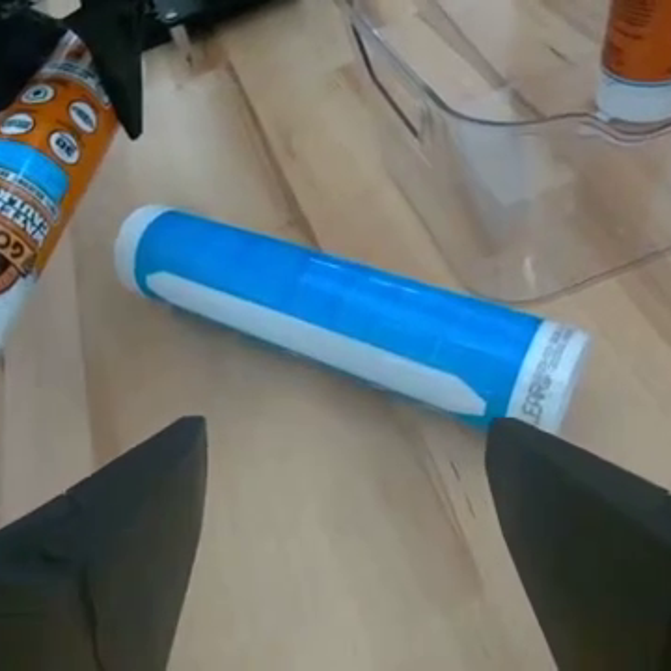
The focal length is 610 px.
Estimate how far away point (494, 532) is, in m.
0.223
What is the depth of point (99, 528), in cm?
6.5
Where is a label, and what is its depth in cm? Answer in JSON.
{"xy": [662, 30], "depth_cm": 27.7}
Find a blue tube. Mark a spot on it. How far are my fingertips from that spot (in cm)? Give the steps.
Where the fingertips would meet: at (354, 442), depth ~ 10.9 cm
Blue tube: at (431, 343), depth ~ 22.5 cm
Forward = object depth - fingertip depth = 22.5 - 10.9 = 11.6 cm
Right of the fingertips ~ 4.0 cm
Down from the fingertips ~ -1.7 cm
Distance = sqrt(forward**2 + right**2 + down**2) = sqrt(11.6**2 + 4.0**2 + (-1.7)**2) = 12.4 cm
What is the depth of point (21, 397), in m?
0.316
